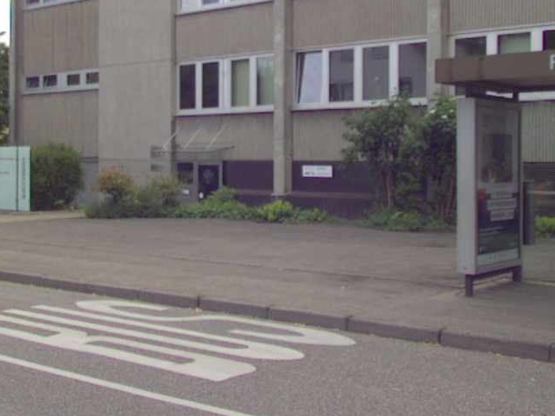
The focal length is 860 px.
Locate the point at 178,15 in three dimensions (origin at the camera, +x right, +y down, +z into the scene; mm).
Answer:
(-3277, -6140, 27742)

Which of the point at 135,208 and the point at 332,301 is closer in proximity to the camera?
the point at 332,301

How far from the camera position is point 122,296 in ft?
35.6

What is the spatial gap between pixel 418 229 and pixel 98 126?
14020 millimetres

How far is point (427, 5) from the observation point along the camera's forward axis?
22.1 meters

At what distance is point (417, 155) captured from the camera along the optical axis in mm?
19893

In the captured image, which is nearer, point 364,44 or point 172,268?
point 172,268

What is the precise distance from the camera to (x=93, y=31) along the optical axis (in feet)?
98.9

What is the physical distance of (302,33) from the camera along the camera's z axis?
81.3ft

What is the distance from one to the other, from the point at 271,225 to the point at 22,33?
16.2 m

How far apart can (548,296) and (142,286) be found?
5.11 m

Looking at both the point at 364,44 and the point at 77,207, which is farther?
the point at 77,207

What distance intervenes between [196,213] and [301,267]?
12.7m

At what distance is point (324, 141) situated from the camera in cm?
2447

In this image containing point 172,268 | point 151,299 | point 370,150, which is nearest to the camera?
point 151,299

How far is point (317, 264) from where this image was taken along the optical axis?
14020mm

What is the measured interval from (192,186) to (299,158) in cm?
744

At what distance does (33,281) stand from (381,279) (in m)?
4.97

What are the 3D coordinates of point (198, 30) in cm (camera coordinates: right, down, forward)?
(-254, -550, 2711)

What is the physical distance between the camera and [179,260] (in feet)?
47.2

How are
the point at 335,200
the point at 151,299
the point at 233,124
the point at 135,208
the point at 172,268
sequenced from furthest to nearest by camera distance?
the point at 233,124 > the point at 335,200 > the point at 135,208 > the point at 172,268 > the point at 151,299

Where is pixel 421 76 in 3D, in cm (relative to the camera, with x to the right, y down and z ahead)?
(452, -406, 2746)

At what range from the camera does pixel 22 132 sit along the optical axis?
32.9 metres
